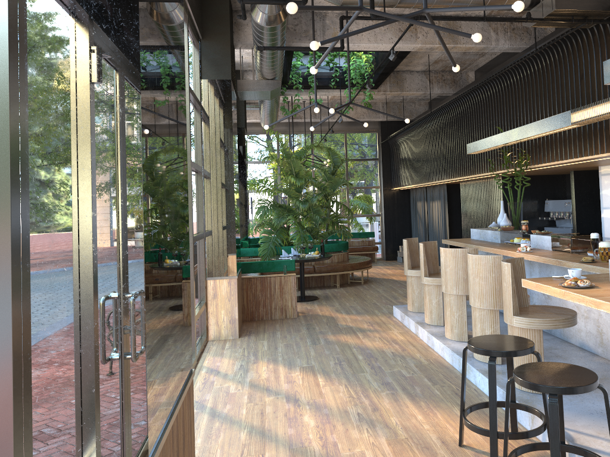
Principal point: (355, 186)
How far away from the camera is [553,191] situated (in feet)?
31.0

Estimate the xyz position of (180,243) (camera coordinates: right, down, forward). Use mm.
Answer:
(-831, 274, 2518)

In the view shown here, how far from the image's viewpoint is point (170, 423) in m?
2.09

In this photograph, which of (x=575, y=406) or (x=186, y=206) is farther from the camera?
(x=575, y=406)

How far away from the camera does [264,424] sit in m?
3.94

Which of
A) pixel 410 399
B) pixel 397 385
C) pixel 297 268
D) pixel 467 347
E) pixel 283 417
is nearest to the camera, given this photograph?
pixel 467 347

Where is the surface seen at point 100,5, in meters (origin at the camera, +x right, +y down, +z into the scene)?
(-0.86, -0.61, 1.79)

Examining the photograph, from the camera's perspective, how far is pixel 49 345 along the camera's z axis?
1.72 meters

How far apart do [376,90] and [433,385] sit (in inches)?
297

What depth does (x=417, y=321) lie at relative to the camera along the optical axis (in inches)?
257

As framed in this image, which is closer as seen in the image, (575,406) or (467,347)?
(467,347)

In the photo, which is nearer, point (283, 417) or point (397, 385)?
point (283, 417)

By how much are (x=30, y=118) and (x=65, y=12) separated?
1.23 ft

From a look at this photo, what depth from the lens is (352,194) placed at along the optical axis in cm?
1529

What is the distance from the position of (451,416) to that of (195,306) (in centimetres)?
332

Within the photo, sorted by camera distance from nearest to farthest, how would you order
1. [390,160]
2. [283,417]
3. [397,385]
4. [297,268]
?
1. [283,417]
2. [397,385]
3. [297,268]
4. [390,160]

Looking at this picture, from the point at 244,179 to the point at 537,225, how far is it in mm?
5664

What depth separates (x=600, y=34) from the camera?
18.5 feet

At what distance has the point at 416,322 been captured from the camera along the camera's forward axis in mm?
6496

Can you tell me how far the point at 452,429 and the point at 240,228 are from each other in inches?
296

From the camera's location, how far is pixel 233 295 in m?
6.63

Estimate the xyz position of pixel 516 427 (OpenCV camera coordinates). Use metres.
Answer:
(1.09, 1.63, 3.58)

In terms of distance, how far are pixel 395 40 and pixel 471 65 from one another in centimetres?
365
